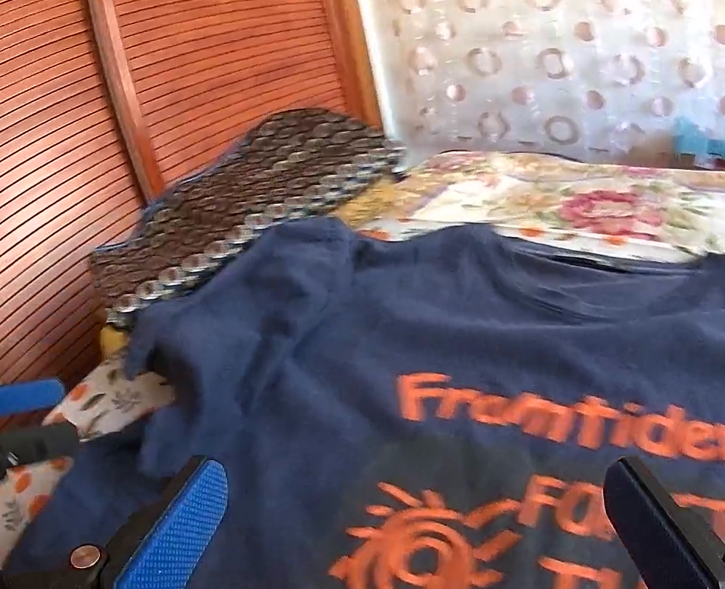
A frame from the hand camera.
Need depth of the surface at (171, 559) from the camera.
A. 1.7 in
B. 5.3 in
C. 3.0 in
C
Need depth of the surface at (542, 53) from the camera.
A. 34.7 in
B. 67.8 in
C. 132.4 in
B
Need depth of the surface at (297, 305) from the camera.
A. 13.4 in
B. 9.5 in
A
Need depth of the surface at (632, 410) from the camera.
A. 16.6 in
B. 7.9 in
B
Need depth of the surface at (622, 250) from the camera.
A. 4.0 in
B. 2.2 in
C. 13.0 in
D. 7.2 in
C
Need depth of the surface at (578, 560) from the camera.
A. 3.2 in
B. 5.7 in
B
